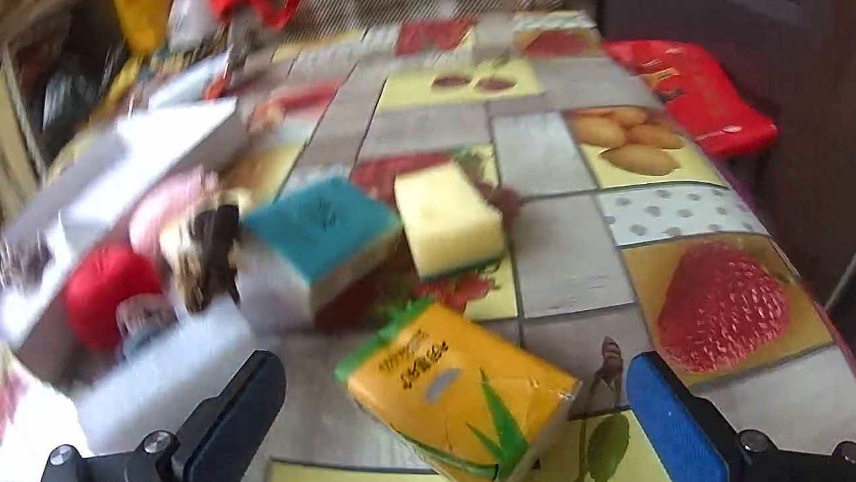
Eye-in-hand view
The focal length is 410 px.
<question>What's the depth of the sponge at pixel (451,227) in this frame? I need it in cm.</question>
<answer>19.1 centimetres</answer>
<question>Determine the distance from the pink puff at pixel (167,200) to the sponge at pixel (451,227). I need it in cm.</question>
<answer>18.8 centimetres</answer>
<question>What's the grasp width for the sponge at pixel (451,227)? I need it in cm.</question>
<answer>4.2 centimetres</answer>
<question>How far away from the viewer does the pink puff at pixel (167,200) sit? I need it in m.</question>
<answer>0.218 metres</answer>
